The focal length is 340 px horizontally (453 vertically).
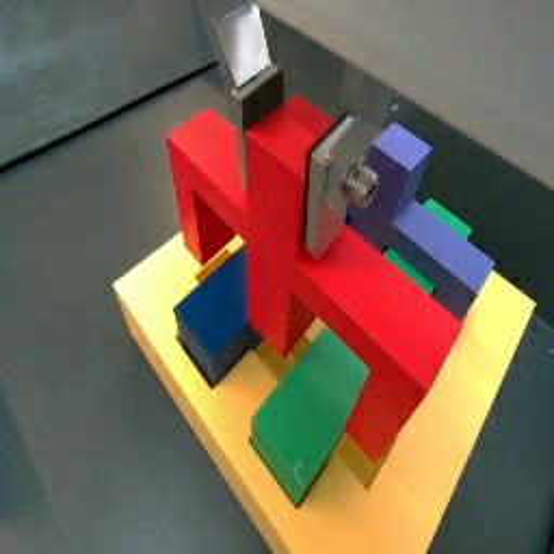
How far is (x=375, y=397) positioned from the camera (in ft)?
0.47

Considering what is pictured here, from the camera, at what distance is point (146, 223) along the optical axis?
0.35m

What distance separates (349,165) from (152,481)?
21.4cm

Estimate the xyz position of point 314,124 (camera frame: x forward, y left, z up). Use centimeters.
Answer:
(13.3, -1.7, 4.5)

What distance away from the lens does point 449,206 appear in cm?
35.5

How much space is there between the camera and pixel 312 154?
0.11 m

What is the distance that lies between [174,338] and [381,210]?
0.518ft

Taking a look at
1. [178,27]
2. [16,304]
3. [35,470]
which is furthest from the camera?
[178,27]

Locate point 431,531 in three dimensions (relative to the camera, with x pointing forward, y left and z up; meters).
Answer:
(0.181, -0.087, -0.104)

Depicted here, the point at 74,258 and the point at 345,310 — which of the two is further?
the point at 74,258

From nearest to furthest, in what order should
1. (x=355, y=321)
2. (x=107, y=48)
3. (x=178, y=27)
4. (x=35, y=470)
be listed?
1. (x=355, y=321)
2. (x=35, y=470)
3. (x=107, y=48)
4. (x=178, y=27)

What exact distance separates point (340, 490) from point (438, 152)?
27.7 cm

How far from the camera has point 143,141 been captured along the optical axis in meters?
0.41

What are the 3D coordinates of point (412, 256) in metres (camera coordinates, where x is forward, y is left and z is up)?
(0.232, -0.097, 0.010)

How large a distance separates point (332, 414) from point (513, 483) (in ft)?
0.57

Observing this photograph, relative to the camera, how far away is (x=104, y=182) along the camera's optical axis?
1.233 ft

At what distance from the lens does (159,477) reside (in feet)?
0.77

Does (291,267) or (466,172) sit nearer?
(291,267)

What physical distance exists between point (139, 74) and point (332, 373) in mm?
413

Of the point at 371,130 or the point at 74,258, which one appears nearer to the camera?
the point at 371,130

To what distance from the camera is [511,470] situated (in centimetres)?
25.3

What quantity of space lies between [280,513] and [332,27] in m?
0.17

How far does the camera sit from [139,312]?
23.5 centimetres
